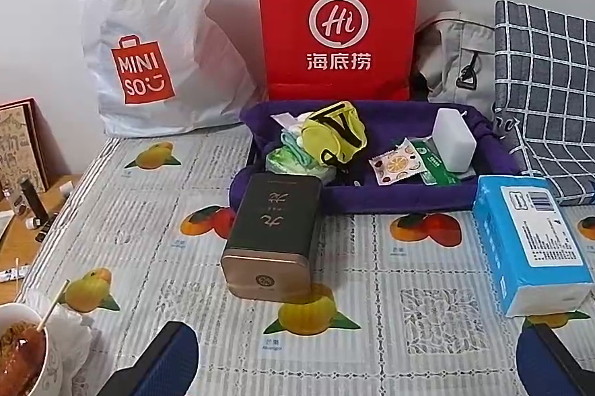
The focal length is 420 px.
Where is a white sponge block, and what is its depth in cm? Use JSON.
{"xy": [454, 139], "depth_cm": 50.9}
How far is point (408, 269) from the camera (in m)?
0.43
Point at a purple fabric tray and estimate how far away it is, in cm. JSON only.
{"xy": [364, 200], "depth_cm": 47.3}
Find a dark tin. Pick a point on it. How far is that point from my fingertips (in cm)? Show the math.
Where the fingertips would meet: pixel (356, 320), depth ≈ 13.1 cm
Dark tin: pixel (273, 240), depth ≈ 36.9 cm
Ahead = object depth − fingertip depth = 36.9 − 13.1 = 23.8 cm
Right of the fingertips ≈ -7.5 cm
Down from the fingertips ≈ -0.9 cm
Distance = √(ahead² + right² + down²) = √(23.8² + (-7.5)² + (-0.9)²) = 25.0 cm
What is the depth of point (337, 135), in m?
0.52
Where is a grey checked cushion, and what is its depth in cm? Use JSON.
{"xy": [565, 95], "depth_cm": 57.7}
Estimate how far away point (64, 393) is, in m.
0.28
